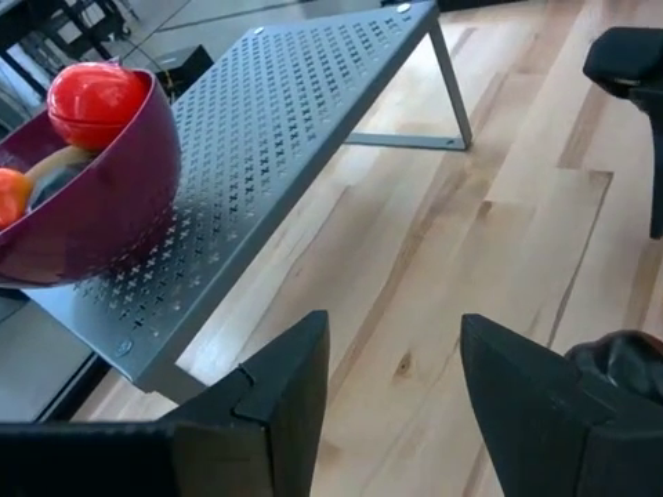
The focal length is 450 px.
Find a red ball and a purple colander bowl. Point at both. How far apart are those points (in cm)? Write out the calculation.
Red ball: pixel (97, 94), depth ≈ 24.3 cm
Purple colander bowl: pixel (100, 222), depth ≈ 20.9 cm
Gap across the image ≈ 7.6 cm
Depth gap = 24.3 - 20.9 = 3.4 cm
Distance = √(gap across the image² + depth gap²) = √(7.6² + 3.4²) = 8.3 cm
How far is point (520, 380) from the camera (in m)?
0.075
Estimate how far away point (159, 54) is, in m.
3.694
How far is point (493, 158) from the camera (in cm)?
39.5
